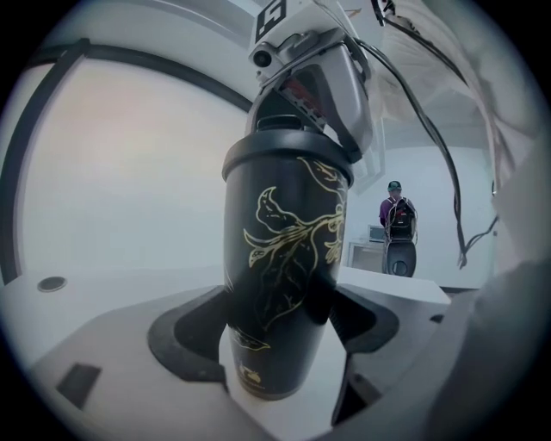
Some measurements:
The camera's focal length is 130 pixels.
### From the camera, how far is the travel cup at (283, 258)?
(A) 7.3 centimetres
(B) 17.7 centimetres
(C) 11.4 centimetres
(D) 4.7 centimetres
(A) 7.3 centimetres

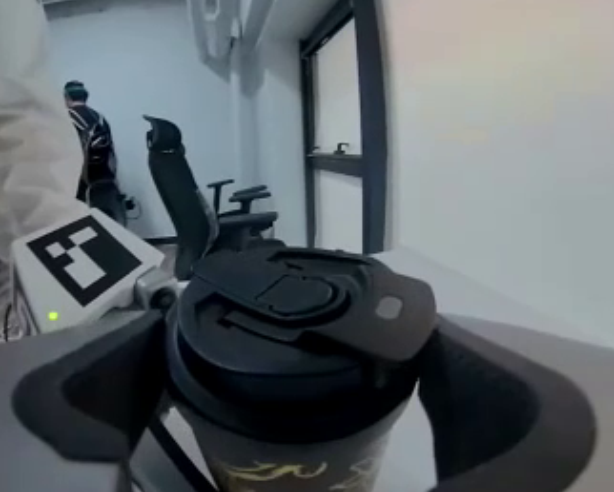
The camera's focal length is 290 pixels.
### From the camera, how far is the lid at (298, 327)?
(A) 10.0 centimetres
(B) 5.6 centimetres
(A) 10.0 centimetres

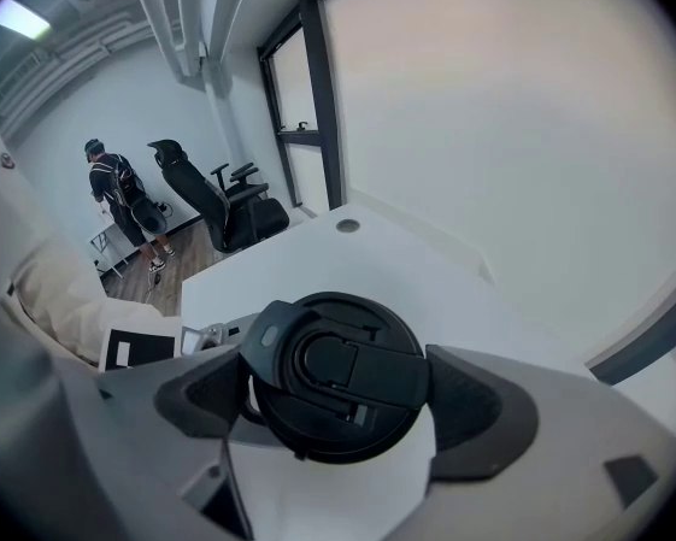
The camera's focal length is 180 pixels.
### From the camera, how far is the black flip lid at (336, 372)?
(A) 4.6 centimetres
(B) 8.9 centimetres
(B) 8.9 centimetres

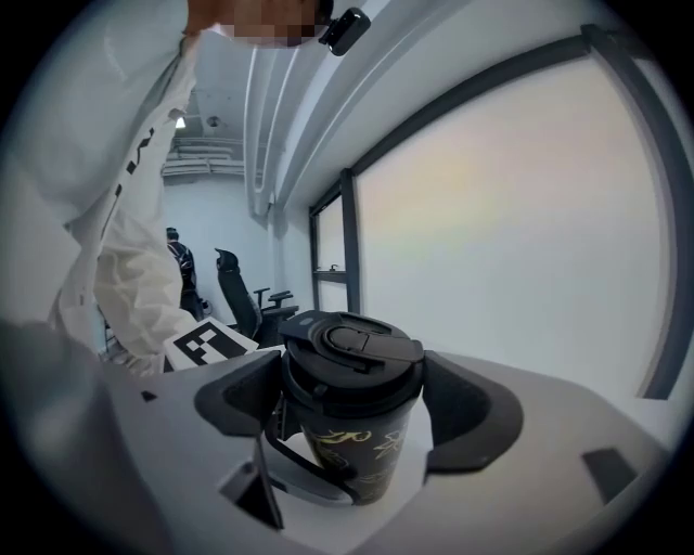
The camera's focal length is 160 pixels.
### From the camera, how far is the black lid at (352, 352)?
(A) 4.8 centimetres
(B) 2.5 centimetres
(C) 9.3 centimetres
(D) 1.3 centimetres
(C) 9.3 centimetres

